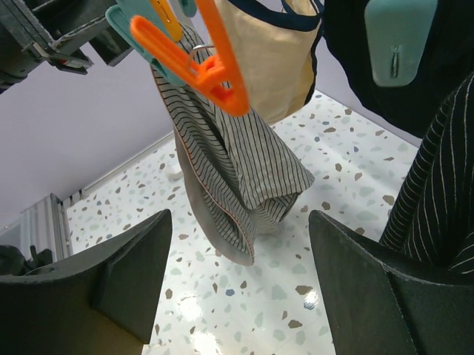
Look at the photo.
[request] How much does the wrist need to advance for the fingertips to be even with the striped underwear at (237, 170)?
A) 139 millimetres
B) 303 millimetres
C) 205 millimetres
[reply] A
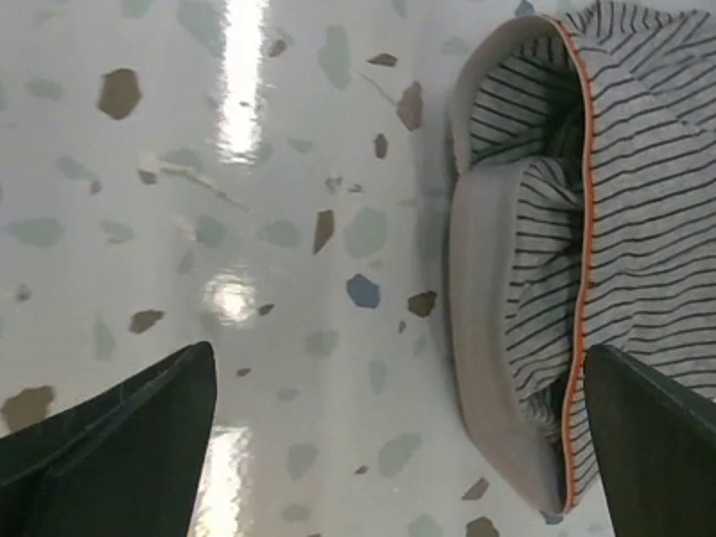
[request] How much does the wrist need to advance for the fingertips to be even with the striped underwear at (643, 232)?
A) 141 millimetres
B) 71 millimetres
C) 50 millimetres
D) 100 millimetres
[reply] D
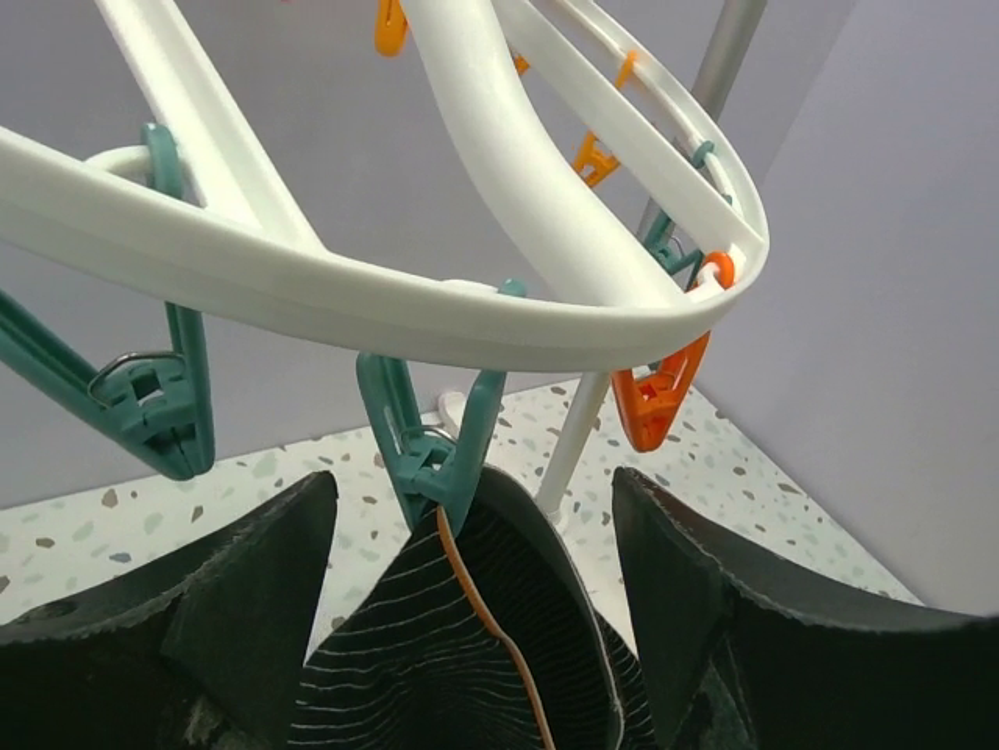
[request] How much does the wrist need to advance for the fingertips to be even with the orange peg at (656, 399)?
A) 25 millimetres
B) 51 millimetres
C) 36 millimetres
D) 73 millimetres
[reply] B
